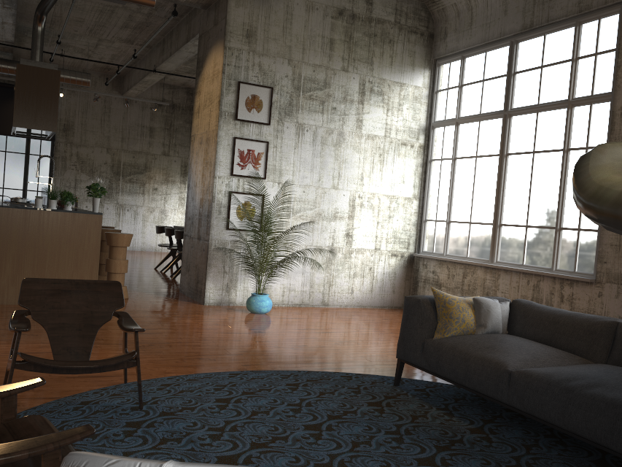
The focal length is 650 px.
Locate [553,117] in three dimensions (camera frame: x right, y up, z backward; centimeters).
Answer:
(328, 156, -868)

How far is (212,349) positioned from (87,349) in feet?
6.53

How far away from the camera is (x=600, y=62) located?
8.04m

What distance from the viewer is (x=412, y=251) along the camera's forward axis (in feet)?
36.9

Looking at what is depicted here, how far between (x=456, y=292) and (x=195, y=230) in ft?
14.0

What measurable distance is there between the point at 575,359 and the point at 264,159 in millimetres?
6247

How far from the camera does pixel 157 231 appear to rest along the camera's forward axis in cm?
1442

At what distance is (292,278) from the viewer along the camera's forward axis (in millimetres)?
10283

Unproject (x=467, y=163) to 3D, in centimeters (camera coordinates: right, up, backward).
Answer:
(250, 111, -1024)

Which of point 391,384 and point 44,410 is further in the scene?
point 391,384

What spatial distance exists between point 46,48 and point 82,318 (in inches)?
563

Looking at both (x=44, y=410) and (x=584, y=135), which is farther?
(x=584, y=135)

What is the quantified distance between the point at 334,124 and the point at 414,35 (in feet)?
7.21

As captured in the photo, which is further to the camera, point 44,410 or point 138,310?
point 138,310

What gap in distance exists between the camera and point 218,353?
645 cm

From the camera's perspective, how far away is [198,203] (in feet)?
33.8

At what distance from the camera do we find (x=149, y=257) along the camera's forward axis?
18098 mm

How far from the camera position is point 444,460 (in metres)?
3.91

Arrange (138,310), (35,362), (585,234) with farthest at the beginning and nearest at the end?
(138,310), (585,234), (35,362)

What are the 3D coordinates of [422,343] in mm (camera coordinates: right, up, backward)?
(930, -914, -5347)

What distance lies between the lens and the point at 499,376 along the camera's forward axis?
4.42m

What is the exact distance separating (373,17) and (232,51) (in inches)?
101

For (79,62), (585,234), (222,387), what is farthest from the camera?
(79,62)
